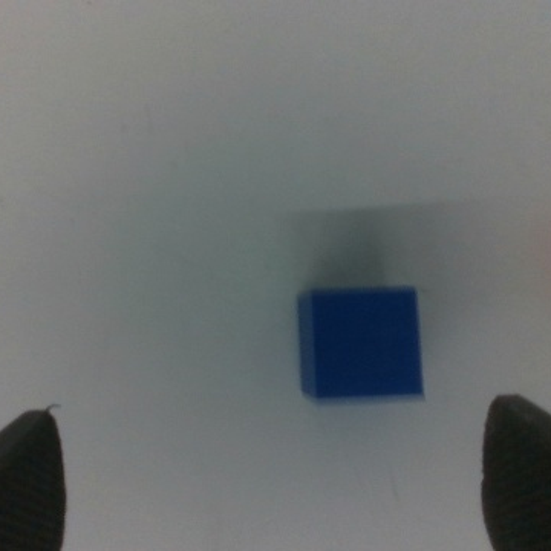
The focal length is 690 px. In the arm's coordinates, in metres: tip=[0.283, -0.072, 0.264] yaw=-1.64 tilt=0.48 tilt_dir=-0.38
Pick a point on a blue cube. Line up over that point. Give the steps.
Blue cube: pixel (361, 343)
Going straight down, the gripper lands at: (190, 379)
Offset right in the picture ≈ 0.077 m
Offset up in the picture ≈ 0.016 m
Picture right, in the arm's axes = (cos(yaw), sin(yaw)) = (cos(-1.64), sin(-1.64)) = (-0.069, -0.998)
Picture up, in the arm's axes = (-sin(yaw), cos(yaw)) = (0.998, -0.069)
Move = offset right · picture right + offset up · picture up = 0.077 · (-0.069, -0.998) + 0.016 · (0.998, -0.069) = (0.011, -0.078) m
Target = tip + move = (0.283, -0.072) + (0.011, -0.078) = (0.294, -0.150) m
Length of the move = √(0.011² + (-0.078)²) = 0.079 m
Lined up already (within 0.02 m)? 0.079 ≥ 0.02, so no
